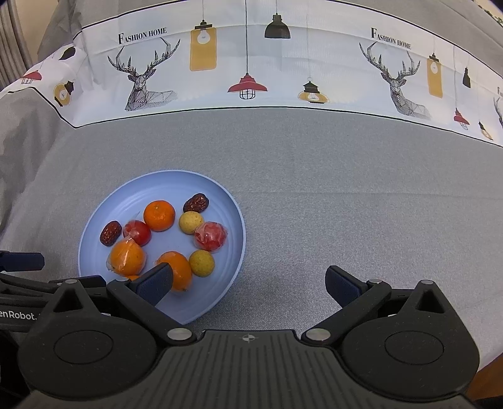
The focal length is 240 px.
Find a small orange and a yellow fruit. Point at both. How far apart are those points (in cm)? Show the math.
Small orange: pixel (159, 213), depth ≈ 25.0 cm
Yellow fruit: pixel (201, 260), depth ≈ 22.3 cm
Difference in the image plane ≈ 7.0 cm
Depth difference = 25.0 - 22.3 = 2.7 cm
Straight-line distance = √(difference in the image plane² + depth difference²) = √(7.0² + 2.7²) = 7.5 cm
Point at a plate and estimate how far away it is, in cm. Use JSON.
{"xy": [126, 203], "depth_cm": 27.9}
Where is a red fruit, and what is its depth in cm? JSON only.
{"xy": [135, 229], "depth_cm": 23.6}
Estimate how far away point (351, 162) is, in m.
0.333
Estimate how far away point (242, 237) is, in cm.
23.1
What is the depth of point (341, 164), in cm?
33.0
